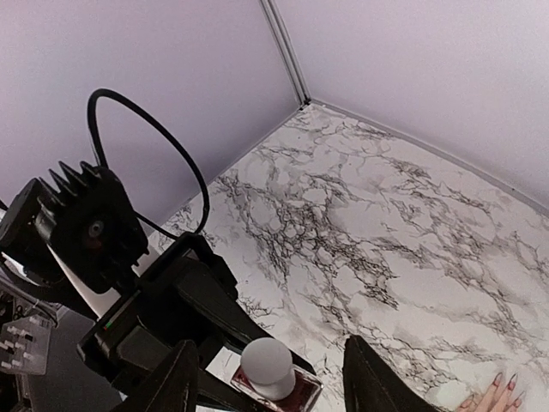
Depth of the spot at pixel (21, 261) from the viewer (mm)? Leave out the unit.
145
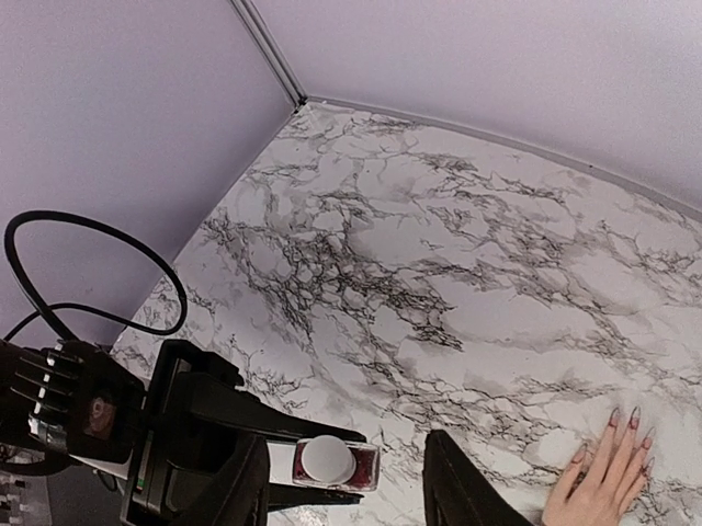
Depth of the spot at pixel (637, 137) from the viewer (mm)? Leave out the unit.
387
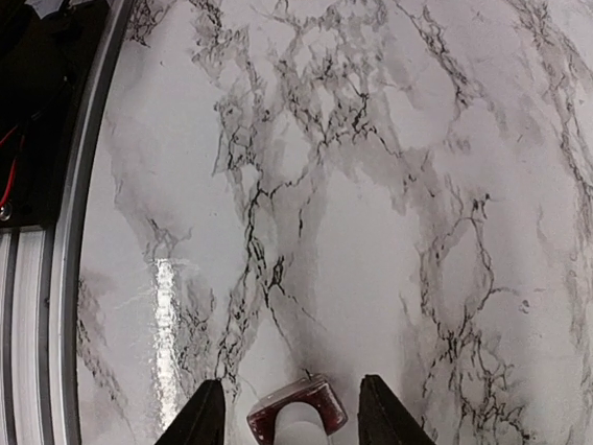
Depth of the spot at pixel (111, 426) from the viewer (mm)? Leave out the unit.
141
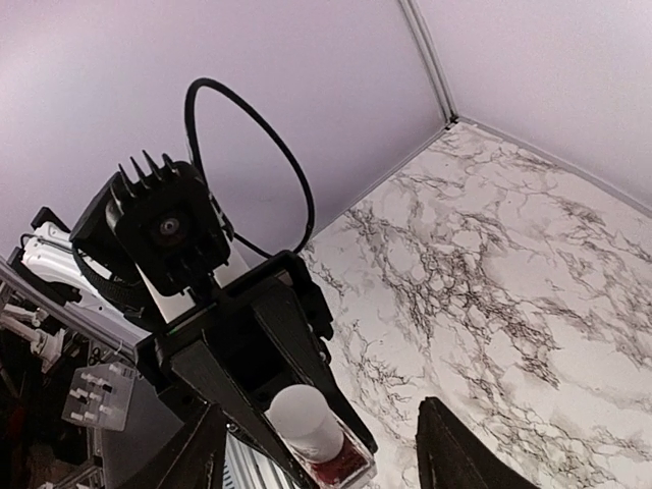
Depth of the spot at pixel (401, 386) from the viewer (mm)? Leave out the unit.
472
